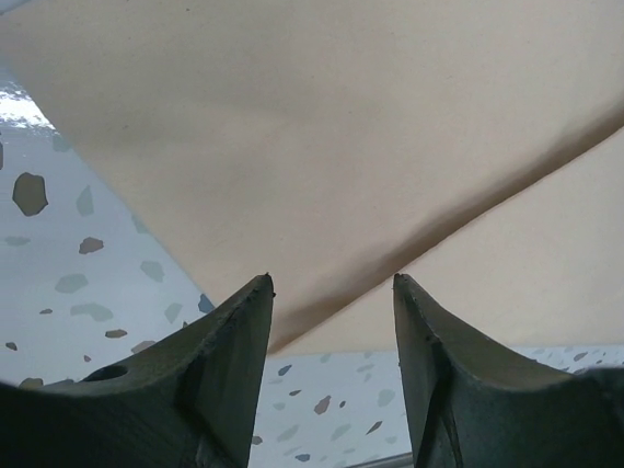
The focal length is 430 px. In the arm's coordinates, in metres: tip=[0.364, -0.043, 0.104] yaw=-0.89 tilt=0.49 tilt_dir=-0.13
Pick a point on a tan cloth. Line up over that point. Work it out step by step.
Tan cloth: pixel (302, 109)
Where the gripper would land: (276, 175)
Gap right in the image: about 0.016 m
Gap up in the image: about 0.033 m
Image right, in the arm's axes = (cos(yaw), sin(yaw)) = (cos(-0.89), sin(-0.89)) = (0.629, -0.777)
Image up, in the arm's axes = (-sin(yaw), cos(yaw)) = (0.777, 0.629)
Move = gap right * image right + gap up * image up = 0.016 * (0.629, -0.777) + 0.033 * (0.777, 0.629) = (0.036, 0.008) m
Goal = tip + move = (0.364, -0.043) + (0.036, 0.008) = (0.400, -0.035) m
Length of the move = sqrt(0.036^2 + 0.008^2) = 0.037 m
Lined up before moving (within 0.02 m)? 0.037 >= 0.02, so no
